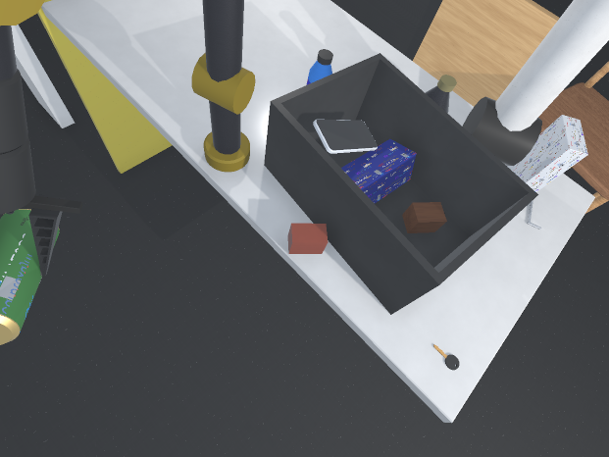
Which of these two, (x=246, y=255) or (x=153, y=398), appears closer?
(x=153, y=398)

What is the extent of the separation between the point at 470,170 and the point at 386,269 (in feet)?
0.83

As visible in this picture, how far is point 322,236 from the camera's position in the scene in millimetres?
603

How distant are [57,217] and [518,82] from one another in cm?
67.0

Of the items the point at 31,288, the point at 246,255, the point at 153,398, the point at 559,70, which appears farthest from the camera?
the point at 246,255

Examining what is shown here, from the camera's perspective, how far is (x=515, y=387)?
4.197 feet

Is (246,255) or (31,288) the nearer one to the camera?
(31,288)

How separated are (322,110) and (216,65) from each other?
236 mm

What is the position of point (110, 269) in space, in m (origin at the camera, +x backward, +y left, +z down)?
(-1.231, 0.687, 0.144)

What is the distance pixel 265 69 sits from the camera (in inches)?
33.19

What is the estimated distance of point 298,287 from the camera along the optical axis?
1315 millimetres

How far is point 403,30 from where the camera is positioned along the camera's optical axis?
6.365 feet

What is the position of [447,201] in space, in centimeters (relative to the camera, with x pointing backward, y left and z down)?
(-71.0, -29.0, -5.5)

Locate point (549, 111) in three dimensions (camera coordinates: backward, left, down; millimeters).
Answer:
(-1301, -909, -435)

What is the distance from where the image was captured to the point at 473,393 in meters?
1.25

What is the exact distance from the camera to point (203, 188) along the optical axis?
4.722ft

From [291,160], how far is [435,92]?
0.971 ft

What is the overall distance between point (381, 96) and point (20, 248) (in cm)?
63.5

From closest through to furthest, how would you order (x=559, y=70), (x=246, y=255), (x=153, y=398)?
(x=559, y=70)
(x=153, y=398)
(x=246, y=255)

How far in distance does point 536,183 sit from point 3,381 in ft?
4.96

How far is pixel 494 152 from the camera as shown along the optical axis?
65.1cm

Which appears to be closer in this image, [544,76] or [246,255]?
[544,76]

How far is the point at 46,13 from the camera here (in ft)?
2.70
